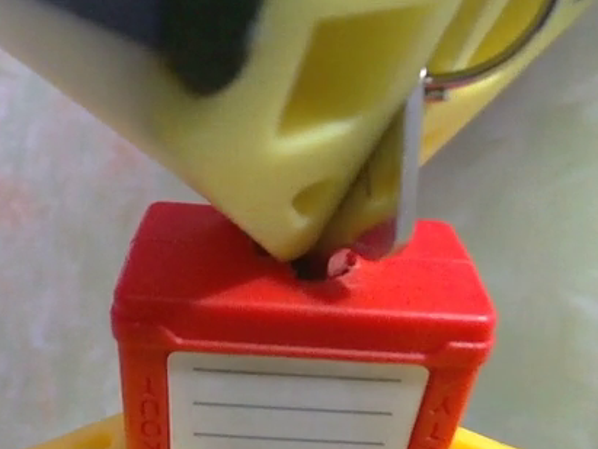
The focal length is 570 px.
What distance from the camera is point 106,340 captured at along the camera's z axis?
27.1 centimetres

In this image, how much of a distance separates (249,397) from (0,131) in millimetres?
374

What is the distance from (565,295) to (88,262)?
0.738 ft

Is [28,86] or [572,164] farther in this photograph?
[28,86]

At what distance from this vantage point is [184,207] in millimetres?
71

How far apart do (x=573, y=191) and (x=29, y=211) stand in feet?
0.96

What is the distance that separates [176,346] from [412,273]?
2.6 centimetres

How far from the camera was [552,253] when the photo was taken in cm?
15.9

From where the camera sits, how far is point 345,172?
4.7 cm

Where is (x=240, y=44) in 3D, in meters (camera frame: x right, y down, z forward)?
(-0.003, -0.009, 0.027)

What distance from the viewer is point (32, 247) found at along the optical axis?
32.6 cm

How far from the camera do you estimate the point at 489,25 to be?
1.72 inches

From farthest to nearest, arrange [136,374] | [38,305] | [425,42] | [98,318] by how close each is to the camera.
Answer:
[38,305] > [98,318] > [136,374] > [425,42]

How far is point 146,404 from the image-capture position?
2.41 inches

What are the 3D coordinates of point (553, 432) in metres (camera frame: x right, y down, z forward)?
(0.067, 0.055, 0.152)

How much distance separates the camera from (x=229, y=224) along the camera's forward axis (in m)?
0.07

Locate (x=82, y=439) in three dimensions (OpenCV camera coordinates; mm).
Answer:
(-30, 30, 76)

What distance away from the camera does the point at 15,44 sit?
0.04 m

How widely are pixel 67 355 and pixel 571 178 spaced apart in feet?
0.81

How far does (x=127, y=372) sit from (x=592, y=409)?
0.13 m

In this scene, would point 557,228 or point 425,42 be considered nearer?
point 425,42

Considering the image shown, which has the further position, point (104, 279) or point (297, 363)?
point (104, 279)

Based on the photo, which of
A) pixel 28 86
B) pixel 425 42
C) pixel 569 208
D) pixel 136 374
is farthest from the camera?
pixel 28 86
